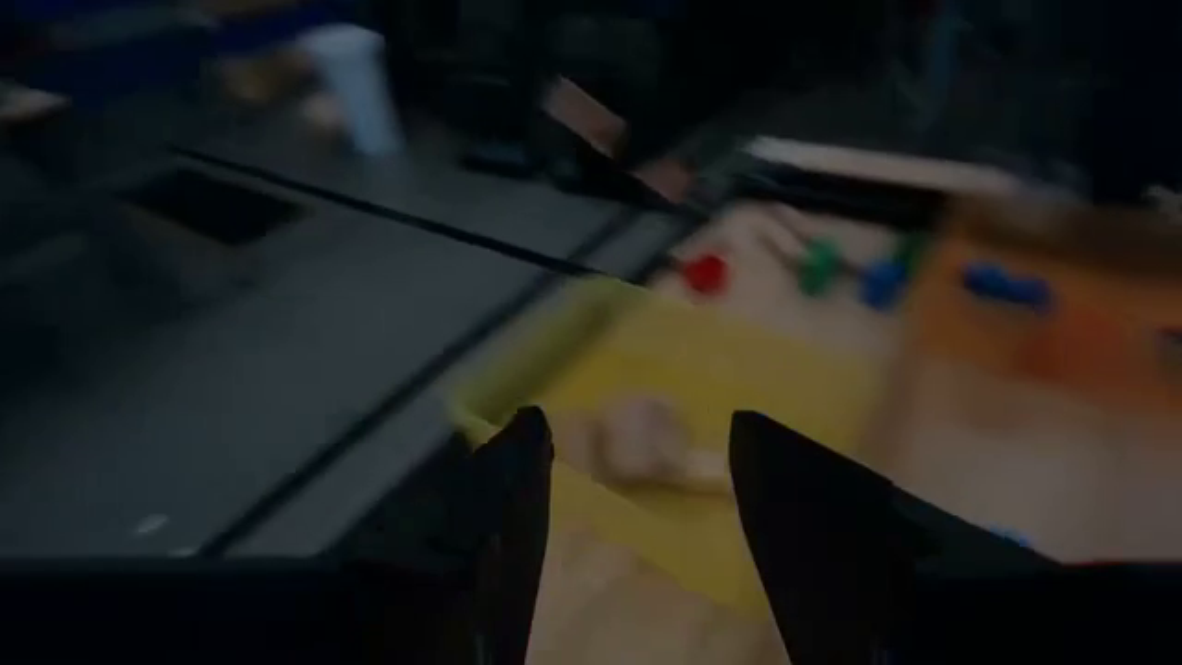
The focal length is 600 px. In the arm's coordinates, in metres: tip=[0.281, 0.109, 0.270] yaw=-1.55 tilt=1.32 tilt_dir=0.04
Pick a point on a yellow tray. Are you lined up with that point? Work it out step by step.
Yellow tray: at (621, 342)
Where the gripper would land if it went straight down: below the picture
Gap right in the picture: about -0.008 m
Gap up in the picture: about 0.375 m
Picture right, in the arm's axes = (cos(yaw), sin(yaw)) = (cos(-1.55), sin(-1.55)) = (0.021, -1.000)
Picture up, in the arm's axes = (-sin(yaw), cos(yaw)) = (1.000, 0.021)
Move = gap right * picture right + gap up * picture up = -0.008 * (0.021, -1.000) + 0.375 * (1.000, 0.021) = (0.375, 0.016) m
New position = tip + move = (0.281, 0.109) + (0.375, 0.016) = (0.656, 0.125) m
Distance to move = sqrt(0.375^2 + 0.016^2) = 0.375 m
Lined up (within 0.02 m)? 0.375 >= 0.02, so no
